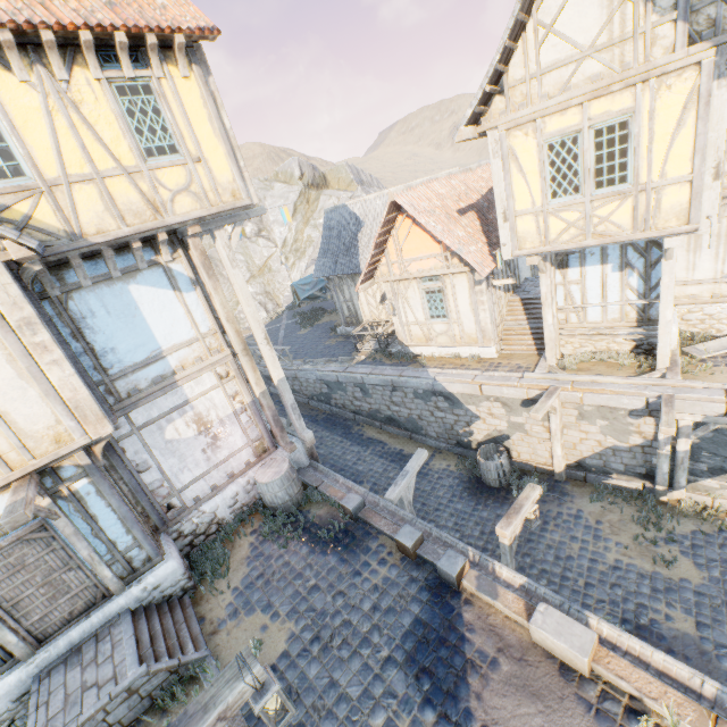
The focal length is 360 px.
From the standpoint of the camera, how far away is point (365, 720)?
16.6ft

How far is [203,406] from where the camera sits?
8.58 m

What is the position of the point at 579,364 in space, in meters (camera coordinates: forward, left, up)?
(11.39, -6.78, -0.02)

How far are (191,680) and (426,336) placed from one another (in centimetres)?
1199

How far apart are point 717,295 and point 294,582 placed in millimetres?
13444

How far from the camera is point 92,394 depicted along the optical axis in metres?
6.31

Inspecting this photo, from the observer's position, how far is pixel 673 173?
7.09 m

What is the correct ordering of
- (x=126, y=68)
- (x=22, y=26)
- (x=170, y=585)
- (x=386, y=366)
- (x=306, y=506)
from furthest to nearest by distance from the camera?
(x=386, y=366) > (x=306, y=506) > (x=170, y=585) > (x=126, y=68) > (x=22, y=26)

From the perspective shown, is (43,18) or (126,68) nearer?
(43,18)

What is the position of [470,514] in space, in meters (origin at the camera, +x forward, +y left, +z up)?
(11.51, -3.40, -4.76)

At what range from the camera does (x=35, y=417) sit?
18.9ft

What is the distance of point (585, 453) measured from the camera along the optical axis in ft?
36.2

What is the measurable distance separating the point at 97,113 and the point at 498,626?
10.7 metres

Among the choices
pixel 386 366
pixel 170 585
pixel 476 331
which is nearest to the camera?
pixel 170 585

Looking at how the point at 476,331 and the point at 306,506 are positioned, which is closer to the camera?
the point at 306,506

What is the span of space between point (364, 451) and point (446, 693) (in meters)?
9.90

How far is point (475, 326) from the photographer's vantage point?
13.2 metres

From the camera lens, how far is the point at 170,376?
26.3 feet

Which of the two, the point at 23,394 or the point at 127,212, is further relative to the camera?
the point at 127,212

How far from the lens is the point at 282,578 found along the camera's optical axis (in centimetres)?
746

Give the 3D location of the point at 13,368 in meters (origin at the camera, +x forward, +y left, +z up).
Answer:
(5.50, 5.31, -0.08)

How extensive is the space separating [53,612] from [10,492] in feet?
8.89

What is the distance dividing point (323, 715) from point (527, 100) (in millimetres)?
11685
